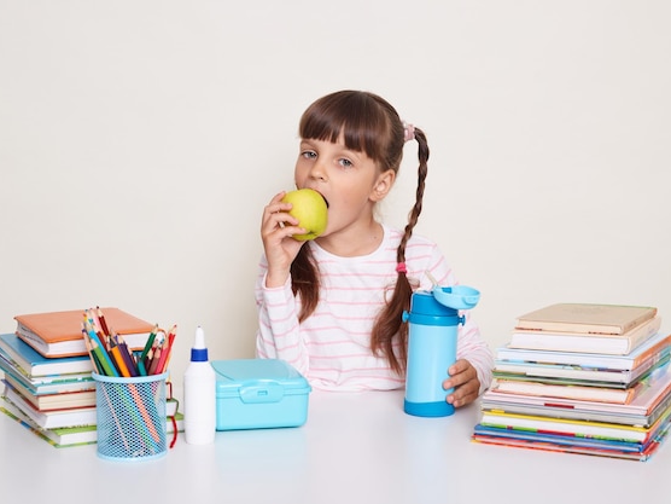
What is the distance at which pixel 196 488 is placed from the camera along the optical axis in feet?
3.60

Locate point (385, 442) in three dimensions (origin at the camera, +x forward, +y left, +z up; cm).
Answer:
(131, -7, -28)

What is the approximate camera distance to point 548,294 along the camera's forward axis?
271 centimetres

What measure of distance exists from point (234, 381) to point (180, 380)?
65.2 inches

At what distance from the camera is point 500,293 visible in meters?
2.72

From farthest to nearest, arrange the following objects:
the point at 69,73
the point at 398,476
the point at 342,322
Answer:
the point at 69,73 > the point at 342,322 > the point at 398,476

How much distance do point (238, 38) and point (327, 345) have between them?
44.9 inches

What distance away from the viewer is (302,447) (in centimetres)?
127

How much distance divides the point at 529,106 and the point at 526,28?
0.23 metres

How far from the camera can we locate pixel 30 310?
2672 millimetres

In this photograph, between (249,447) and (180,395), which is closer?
(249,447)

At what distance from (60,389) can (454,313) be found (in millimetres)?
633

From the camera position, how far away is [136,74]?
2.63m

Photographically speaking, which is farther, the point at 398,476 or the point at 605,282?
the point at 605,282

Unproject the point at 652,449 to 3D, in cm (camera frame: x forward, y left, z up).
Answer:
(128, -45, -28)

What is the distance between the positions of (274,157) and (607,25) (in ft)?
3.50

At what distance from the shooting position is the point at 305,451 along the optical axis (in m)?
1.25

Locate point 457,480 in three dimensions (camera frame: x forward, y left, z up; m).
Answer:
(1.15, -0.16, -0.30)

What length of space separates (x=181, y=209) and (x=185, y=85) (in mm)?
371

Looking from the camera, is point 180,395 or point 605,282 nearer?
point 180,395

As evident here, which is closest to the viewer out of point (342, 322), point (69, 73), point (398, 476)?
point (398, 476)

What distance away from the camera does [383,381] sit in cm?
177

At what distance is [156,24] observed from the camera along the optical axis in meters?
2.63
